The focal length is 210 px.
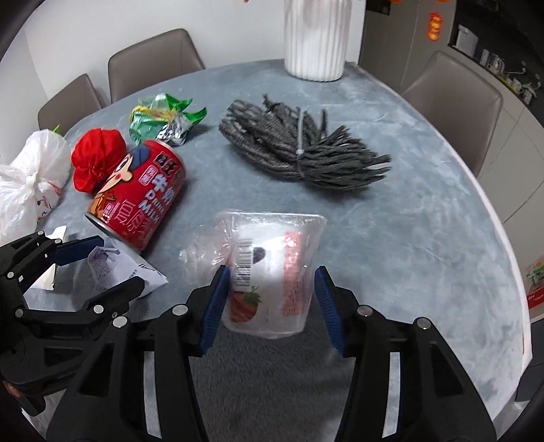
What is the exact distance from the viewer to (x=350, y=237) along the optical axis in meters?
0.162

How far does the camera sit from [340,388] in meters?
0.102

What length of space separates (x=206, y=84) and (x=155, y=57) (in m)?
0.607

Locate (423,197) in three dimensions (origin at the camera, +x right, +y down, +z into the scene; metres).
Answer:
(0.162, -0.023, 0.180)

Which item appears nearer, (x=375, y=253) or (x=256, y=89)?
(x=375, y=253)

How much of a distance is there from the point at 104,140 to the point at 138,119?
2.21 inches

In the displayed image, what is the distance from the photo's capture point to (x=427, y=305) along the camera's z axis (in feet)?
0.412

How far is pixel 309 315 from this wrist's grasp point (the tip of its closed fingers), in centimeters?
4.0

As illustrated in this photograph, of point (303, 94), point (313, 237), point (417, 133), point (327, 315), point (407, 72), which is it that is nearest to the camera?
point (327, 315)

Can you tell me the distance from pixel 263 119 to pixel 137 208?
5.37 inches

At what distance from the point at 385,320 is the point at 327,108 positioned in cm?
28.0

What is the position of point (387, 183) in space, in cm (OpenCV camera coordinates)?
(11.9, -3.6, 19.0)

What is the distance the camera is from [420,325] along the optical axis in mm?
59

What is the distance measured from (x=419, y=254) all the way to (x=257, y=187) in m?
0.161

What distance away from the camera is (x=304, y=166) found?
0.552 feet

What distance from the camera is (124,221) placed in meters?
0.128

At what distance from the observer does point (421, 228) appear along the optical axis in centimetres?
16.1

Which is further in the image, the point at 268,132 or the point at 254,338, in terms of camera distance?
the point at 268,132

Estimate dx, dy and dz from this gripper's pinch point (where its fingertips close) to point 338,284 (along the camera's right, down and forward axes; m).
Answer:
(0.048, 0.012, 0.014)

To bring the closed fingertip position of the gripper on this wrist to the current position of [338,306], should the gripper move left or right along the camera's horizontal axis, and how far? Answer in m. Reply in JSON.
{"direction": "right", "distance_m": 0.028}

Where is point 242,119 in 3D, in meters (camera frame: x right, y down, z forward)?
(-0.027, -0.095, 0.184)

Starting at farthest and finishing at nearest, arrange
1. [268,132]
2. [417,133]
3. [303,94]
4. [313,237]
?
[303,94] → [417,133] → [268,132] → [313,237]

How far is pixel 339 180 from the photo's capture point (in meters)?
0.160

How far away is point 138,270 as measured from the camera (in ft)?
0.443

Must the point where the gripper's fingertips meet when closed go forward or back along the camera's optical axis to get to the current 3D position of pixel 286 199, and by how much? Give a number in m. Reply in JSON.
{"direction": "forward", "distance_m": 0.054}

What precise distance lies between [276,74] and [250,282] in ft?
1.306

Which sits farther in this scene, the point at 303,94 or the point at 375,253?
the point at 303,94
